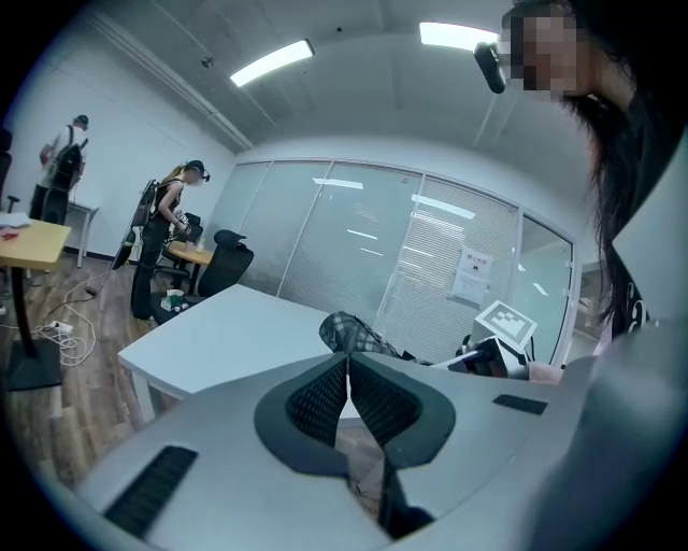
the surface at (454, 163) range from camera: 138 centimeters
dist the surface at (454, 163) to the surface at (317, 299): 209 centimeters
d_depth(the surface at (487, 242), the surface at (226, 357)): 85 centimeters
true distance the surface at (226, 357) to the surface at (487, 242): 193 centimeters
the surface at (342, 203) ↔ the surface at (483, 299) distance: 165 centimeters
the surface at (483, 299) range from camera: 117 centimeters
